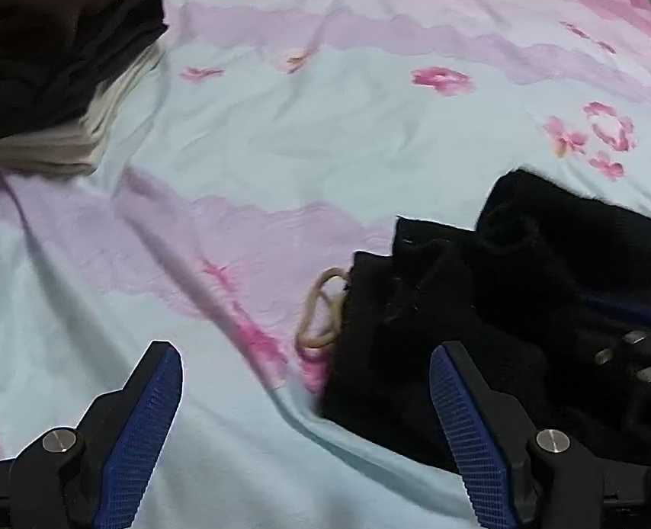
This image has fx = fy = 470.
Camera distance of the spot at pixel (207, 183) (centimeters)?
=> Approximately 33.4 centimeters.
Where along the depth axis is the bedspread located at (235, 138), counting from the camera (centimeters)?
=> Approximately 37.4 centimeters.
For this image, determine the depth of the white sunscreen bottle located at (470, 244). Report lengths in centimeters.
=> There isn't a white sunscreen bottle in this view.
